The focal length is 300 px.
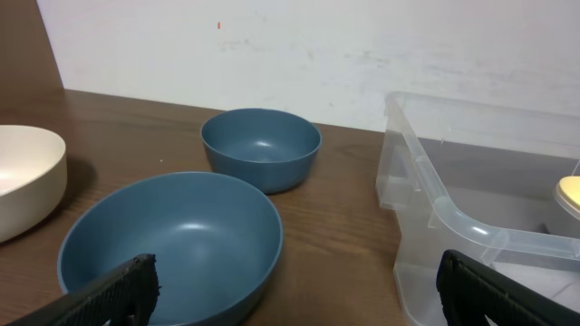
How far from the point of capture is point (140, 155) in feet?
1.447

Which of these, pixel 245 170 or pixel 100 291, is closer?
pixel 100 291

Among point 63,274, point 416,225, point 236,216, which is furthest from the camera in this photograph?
point 236,216

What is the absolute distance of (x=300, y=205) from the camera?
38.1cm

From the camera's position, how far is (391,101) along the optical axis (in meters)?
0.359

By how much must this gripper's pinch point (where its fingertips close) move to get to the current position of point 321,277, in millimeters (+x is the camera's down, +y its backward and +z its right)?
(79, -195, 30)

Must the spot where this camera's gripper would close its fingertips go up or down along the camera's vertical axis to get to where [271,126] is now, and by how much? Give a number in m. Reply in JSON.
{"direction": "up", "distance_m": 0.094}

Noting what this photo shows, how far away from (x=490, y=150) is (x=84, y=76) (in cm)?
75.4

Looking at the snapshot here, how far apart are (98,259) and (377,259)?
0.869 ft

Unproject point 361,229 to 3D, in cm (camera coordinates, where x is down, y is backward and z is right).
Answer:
(7.9, -35.5, 8.3)

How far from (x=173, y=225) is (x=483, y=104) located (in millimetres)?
405

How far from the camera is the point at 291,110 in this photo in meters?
0.601

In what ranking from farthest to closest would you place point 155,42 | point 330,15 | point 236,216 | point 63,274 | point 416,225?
point 155,42 > point 330,15 > point 236,216 > point 416,225 > point 63,274

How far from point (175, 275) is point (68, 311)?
0.224 meters

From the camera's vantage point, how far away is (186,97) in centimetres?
60.8

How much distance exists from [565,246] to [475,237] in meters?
0.050

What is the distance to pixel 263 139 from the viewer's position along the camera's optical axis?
48.2cm

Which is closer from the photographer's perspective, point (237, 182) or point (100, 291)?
point (100, 291)

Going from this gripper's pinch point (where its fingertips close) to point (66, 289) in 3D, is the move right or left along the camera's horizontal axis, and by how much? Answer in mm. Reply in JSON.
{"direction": "left", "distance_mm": 138}

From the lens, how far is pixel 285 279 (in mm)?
284

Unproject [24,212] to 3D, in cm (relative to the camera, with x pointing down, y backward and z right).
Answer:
(4.5, -27.0, -24.8)

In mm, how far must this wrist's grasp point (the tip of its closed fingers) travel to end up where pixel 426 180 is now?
158

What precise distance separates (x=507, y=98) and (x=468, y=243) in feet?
1.658

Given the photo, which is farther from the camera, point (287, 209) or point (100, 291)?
point (287, 209)

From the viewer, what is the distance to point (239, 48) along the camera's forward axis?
0.546m

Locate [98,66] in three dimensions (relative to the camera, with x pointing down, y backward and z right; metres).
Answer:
(-0.197, -0.591, -0.393)

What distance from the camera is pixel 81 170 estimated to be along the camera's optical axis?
15.52 inches
